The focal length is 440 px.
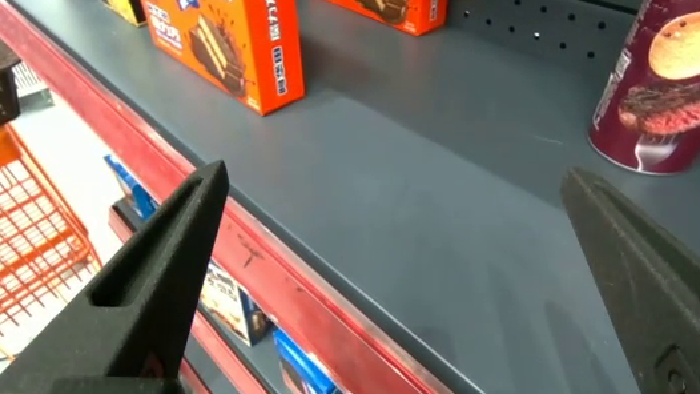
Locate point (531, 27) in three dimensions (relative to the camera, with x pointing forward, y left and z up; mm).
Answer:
(398, -171, 160)

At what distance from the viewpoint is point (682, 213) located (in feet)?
0.81

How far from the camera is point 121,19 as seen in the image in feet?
1.52

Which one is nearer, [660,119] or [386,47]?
[660,119]

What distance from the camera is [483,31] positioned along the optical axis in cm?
43.2

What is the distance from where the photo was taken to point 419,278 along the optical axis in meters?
0.22

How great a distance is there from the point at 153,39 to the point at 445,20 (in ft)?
0.96

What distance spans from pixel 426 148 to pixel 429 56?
13.2cm

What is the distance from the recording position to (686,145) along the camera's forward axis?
25.2 centimetres

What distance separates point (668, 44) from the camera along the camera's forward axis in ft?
0.74

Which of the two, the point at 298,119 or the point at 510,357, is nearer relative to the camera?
the point at 510,357

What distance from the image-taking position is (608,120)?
27.2 cm

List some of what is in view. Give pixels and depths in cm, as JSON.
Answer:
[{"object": "grey red-edged shelf", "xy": [449, 217], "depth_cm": 24.7}]

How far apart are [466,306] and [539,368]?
0.04 m

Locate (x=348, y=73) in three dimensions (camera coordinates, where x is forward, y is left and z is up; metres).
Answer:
(0.364, 0.001, 0.104)

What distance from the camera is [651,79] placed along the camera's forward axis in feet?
0.78

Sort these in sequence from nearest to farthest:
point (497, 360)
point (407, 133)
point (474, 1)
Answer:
point (497, 360)
point (407, 133)
point (474, 1)

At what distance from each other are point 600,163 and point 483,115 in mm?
85
